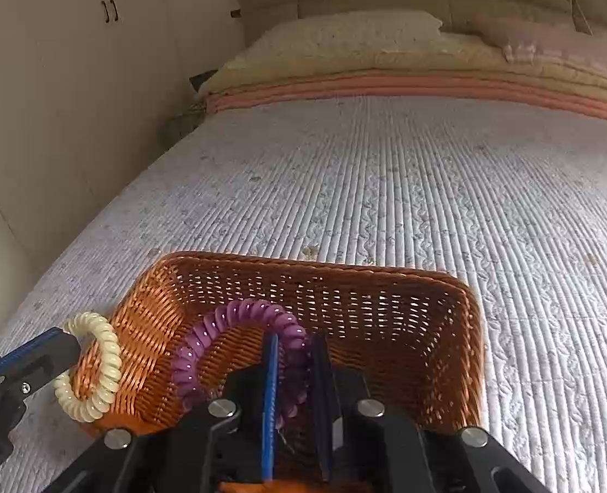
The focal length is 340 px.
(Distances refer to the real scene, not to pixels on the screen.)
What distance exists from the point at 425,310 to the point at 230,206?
1.131 ft

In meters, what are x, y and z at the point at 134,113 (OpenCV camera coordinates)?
(-0.823, -0.666, 1.425)

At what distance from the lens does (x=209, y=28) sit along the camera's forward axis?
1533 mm

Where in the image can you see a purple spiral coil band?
(237, 345)

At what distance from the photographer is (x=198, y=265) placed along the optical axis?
31.0 centimetres

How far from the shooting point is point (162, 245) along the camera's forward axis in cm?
45.0

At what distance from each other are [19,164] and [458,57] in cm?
147.8

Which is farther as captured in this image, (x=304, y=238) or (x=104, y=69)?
(x=104, y=69)

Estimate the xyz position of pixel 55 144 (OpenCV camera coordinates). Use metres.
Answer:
(-0.960, -0.414, 1.008)

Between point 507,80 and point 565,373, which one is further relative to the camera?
point 507,80

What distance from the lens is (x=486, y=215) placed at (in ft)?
1.294

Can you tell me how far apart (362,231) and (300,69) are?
74.8cm

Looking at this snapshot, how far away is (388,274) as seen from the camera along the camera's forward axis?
0.247 metres

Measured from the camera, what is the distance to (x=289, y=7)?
1259 mm

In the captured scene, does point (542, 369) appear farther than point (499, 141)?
No

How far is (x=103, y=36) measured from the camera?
3.691ft

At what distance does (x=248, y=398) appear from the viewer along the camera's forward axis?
0.083 metres

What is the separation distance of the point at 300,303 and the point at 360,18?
1067 millimetres
